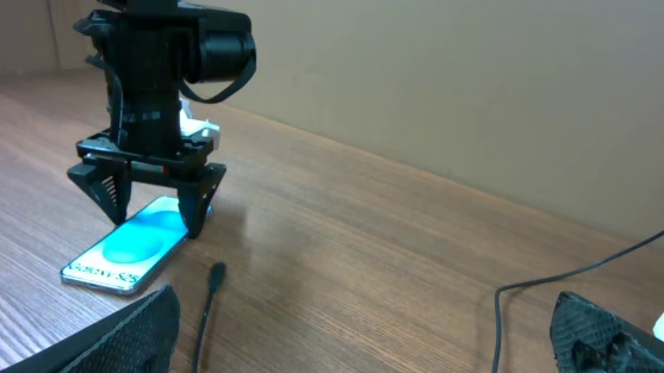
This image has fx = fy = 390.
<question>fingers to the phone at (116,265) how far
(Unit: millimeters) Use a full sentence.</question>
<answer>Right now, the phone at (116,265) is 340 mm from the gripper tips.</answer>
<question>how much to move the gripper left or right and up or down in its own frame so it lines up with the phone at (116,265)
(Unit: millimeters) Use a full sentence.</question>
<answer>The alignment correction needed for the phone at (116,265) in the tool frame is 226 mm to the left and 151 mm down.</answer>
